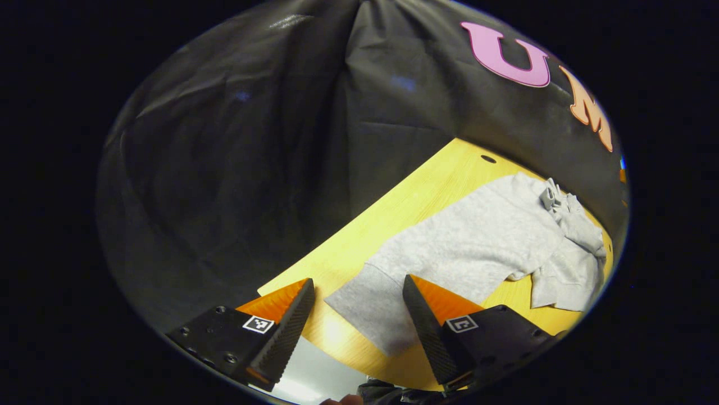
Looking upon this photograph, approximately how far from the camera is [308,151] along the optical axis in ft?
1.66

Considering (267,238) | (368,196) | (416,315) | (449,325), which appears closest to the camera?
(449,325)

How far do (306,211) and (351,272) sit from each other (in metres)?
0.50

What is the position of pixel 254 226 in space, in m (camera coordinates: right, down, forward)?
(-0.290, 0.067, 0.431)

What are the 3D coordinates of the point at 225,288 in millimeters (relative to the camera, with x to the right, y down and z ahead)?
(-426, 298, 394)

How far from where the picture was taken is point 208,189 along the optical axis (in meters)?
0.27

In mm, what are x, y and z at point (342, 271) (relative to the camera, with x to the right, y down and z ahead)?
(-17, 73, 164)

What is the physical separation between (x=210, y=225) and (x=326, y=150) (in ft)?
1.47

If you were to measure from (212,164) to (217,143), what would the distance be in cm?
4.8

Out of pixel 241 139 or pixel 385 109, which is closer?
pixel 241 139

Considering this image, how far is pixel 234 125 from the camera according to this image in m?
0.26

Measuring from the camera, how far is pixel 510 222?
215mm

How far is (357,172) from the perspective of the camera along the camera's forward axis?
0.77 metres

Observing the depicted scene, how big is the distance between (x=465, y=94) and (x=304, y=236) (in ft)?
2.75

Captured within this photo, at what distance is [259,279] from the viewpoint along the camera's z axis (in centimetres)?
51.7

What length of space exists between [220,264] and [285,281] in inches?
14.94

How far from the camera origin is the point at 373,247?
188 mm

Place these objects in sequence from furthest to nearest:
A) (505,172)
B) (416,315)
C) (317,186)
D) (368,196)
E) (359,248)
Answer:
(368,196) > (317,186) > (505,172) > (359,248) > (416,315)

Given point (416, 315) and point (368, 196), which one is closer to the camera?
point (416, 315)

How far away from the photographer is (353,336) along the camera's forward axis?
111mm

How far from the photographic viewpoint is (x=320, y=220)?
2.362 feet

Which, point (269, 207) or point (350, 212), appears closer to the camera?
point (269, 207)

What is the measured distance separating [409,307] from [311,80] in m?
0.56
